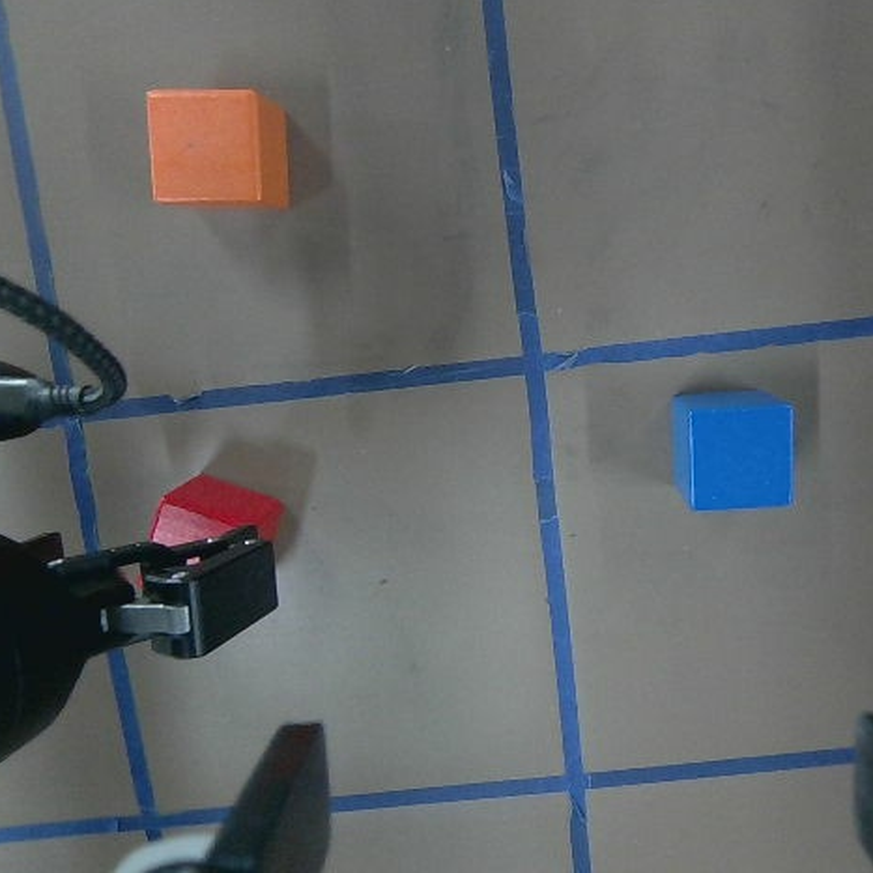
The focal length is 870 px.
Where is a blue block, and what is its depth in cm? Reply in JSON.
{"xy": [731, 438], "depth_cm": 40.6}
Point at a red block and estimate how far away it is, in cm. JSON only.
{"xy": [204, 507], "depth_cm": 42.4}
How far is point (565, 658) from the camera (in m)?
0.481
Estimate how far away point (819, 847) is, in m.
0.500
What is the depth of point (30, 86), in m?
0.430
